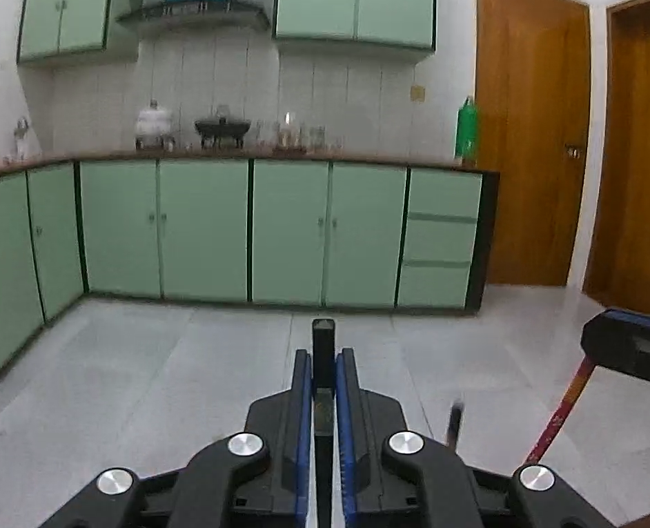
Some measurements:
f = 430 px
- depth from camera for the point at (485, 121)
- approximately 2309 millimetres
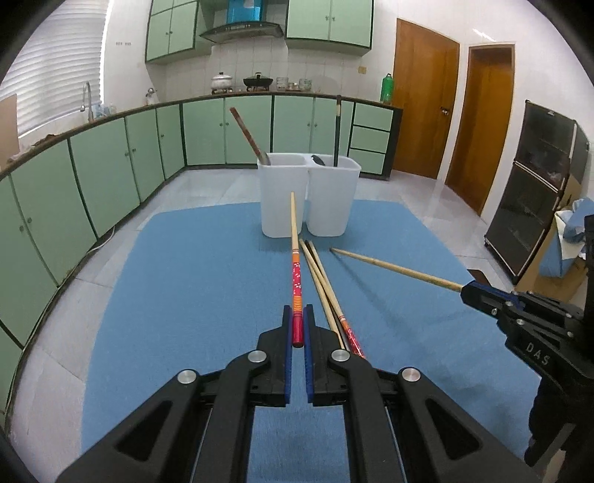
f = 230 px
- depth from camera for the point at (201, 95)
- approximately 1988 millimetres
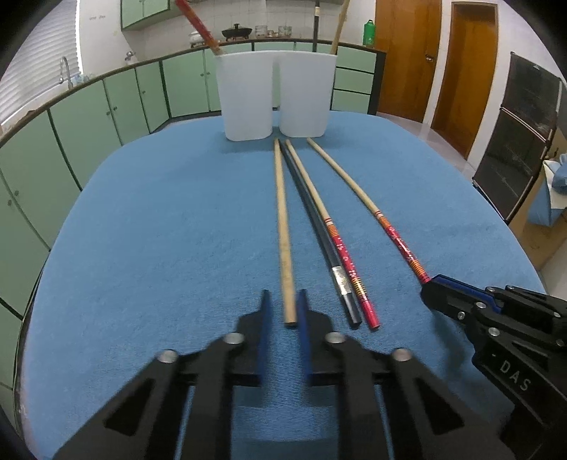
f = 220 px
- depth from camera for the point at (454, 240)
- approximately 164 millimetres
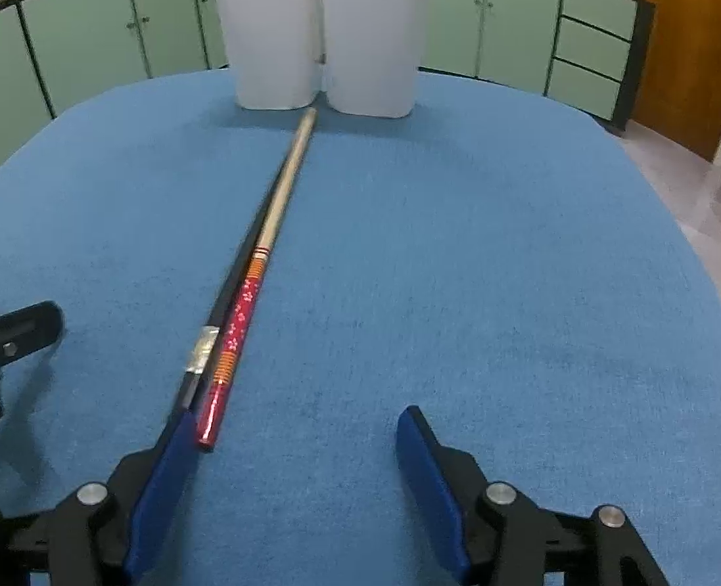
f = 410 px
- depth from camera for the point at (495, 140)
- approximately 278 millimetres
